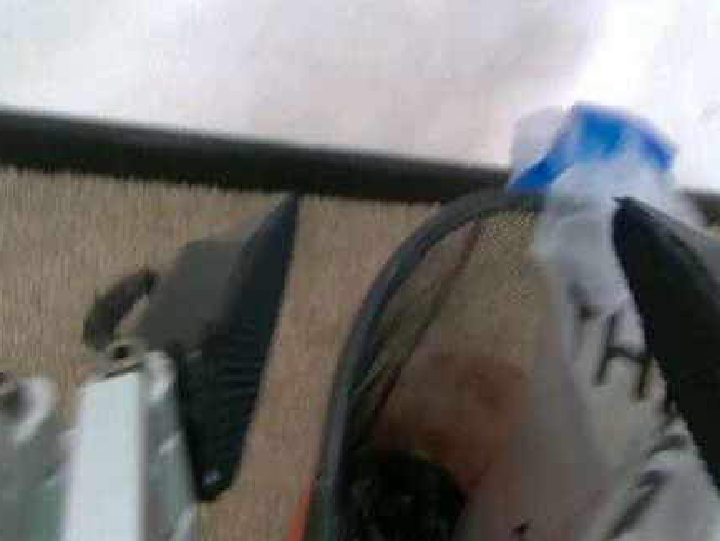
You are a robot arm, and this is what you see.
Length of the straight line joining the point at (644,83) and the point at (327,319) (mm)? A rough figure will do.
356 millimeters
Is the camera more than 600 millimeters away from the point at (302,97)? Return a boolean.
False
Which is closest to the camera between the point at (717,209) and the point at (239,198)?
The point at (239,198)
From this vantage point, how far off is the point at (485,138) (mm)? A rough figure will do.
530 millimeters
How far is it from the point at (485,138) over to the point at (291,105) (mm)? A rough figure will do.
195 millimeters
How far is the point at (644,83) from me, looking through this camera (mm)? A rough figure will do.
505 millimeters
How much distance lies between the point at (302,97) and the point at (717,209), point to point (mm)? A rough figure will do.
592 millimeters
